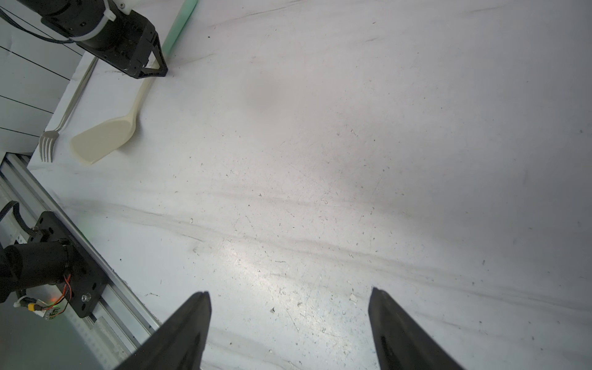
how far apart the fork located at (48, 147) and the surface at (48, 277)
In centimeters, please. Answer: ~24.5 centimeters.
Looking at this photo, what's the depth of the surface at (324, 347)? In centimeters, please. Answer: ~22.8 centimeters.
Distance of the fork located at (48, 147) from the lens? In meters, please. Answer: ~0.409 meters.
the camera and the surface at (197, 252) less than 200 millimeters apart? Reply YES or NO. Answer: NO.
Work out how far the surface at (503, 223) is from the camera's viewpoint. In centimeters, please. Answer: ~19.7 centimeters.
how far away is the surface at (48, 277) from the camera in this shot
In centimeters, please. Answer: ~31.9 centimeters.
